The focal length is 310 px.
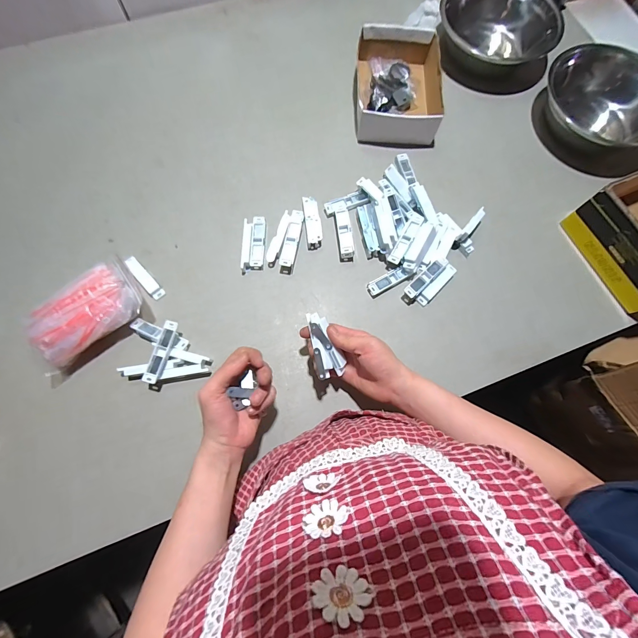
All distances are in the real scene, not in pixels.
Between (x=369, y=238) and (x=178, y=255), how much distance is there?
1.111 ft

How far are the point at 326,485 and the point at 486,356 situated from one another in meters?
0.411

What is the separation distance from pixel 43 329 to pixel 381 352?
48.5cm

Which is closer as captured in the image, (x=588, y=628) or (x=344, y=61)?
(x=588, y=628)

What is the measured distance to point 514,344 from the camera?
531 millimetres

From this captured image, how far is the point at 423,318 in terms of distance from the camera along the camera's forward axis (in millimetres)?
538

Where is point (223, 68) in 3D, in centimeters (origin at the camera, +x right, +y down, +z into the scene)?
(-19.9, -52.1, 65.0)

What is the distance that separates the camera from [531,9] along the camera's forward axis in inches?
25.30

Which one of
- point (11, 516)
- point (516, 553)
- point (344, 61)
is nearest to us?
point (516, 553)

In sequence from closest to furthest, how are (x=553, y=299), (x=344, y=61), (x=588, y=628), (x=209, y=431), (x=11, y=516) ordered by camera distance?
(x=588, y=628), (x=209, y=431), (x=11, y=516), (x=553, y=299), (x=344, y=61)

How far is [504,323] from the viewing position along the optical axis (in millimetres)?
544

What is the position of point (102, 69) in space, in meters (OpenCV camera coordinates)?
(-0.456, -0.525, 0.657)

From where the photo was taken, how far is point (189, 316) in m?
0.521

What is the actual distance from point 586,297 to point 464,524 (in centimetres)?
57.7

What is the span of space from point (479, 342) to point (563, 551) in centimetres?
40.8

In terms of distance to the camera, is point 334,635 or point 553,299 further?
point 553,299

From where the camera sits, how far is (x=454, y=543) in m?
0.164

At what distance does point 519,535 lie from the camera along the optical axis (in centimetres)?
16.7

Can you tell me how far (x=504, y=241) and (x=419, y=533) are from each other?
1.823 feet

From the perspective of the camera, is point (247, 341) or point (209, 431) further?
point (247, 341)

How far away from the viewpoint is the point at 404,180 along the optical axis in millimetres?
587

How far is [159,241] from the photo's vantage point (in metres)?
0.561

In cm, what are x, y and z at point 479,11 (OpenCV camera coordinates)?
(34.1, -65.5, 66.4)
